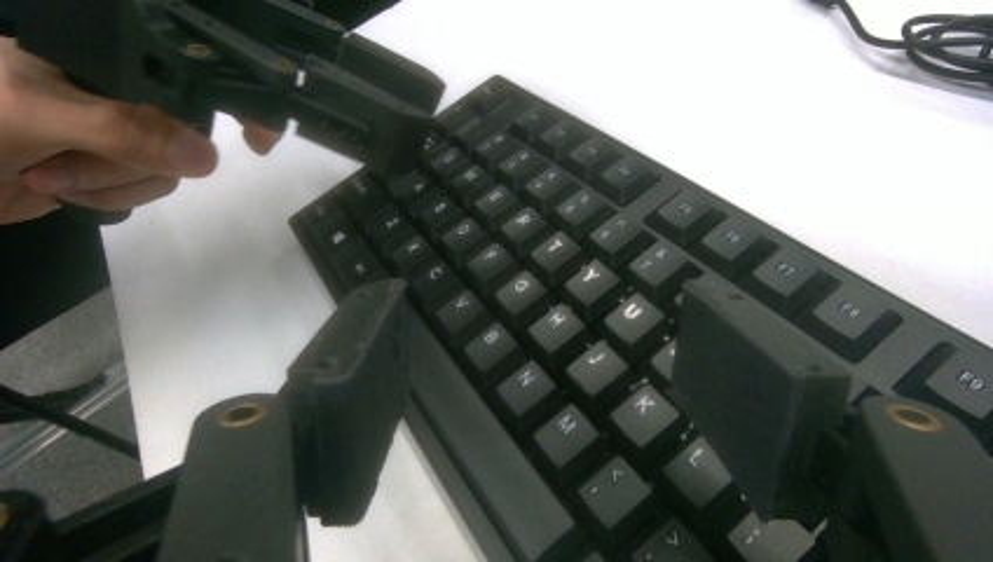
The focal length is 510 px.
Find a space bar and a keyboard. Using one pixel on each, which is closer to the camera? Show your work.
Space bar: at (532, 521), depth ~ 12.8 cm
Keyboard: at (546, 237), depth ~ 18.5 cm
Depths: 12.8 < 18.5
Closer: space bar
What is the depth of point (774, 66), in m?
0.236
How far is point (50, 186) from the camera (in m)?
0.189
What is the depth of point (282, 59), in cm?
14.9
